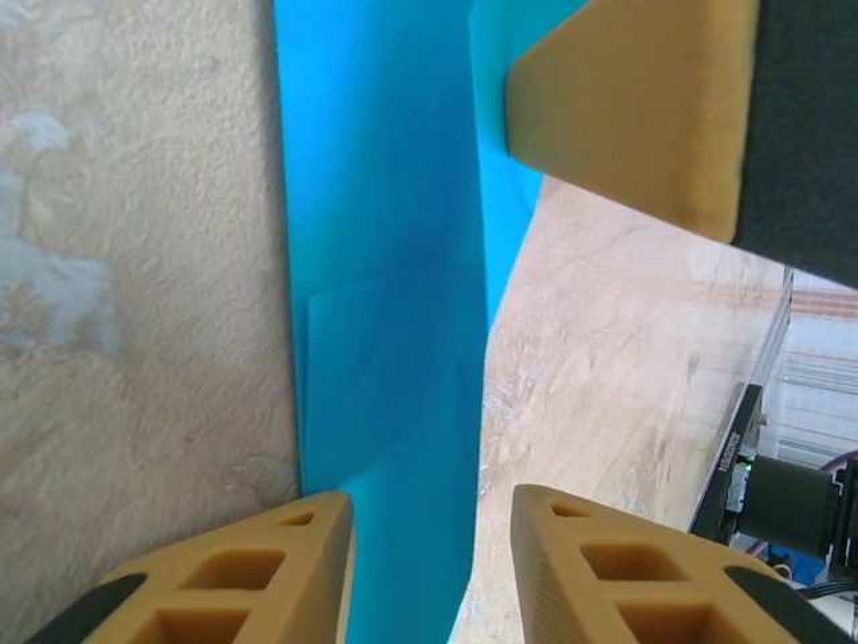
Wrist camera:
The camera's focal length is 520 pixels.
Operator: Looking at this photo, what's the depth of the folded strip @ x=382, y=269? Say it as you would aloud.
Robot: ten centimetres
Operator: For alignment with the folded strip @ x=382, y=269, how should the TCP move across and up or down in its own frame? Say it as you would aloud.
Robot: left: one centimetre, then up: four centimetres
